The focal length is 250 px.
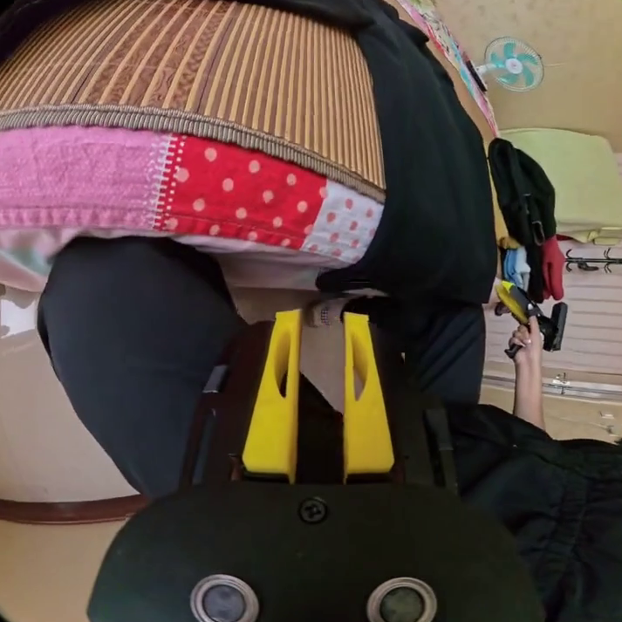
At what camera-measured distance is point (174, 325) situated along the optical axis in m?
0.15

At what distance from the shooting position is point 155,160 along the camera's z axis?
0.421 feet

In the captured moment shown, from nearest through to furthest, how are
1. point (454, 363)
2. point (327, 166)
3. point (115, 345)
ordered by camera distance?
point (115, 345)
point (327, 166)
point (454, 363)

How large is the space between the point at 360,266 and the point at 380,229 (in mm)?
56

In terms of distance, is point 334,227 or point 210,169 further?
point 334,227

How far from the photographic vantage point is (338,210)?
9.01 inches

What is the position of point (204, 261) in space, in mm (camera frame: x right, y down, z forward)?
(-104, -48, 225)

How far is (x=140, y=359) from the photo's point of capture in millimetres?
133

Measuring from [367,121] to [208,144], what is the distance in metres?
0.19

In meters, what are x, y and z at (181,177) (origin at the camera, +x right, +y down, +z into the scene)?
(-0.090, -0.092, 0.144)

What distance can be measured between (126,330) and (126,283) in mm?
33

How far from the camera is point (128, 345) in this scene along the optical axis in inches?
5.21

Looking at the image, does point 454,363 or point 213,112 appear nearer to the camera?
point 213,112

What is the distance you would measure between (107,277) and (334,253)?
0.711 feet

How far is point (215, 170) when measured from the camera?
154 mm

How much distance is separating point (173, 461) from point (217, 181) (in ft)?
0.63

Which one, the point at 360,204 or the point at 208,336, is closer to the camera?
the point at 208,336

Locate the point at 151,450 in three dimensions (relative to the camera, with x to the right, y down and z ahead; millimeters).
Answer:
(-104, 88, 124)

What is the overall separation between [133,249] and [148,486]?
6.72 inches

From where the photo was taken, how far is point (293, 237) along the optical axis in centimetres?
22.7

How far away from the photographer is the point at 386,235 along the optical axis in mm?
274

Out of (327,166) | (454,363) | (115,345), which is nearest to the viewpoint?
(115,345)

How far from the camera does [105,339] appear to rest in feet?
0.42
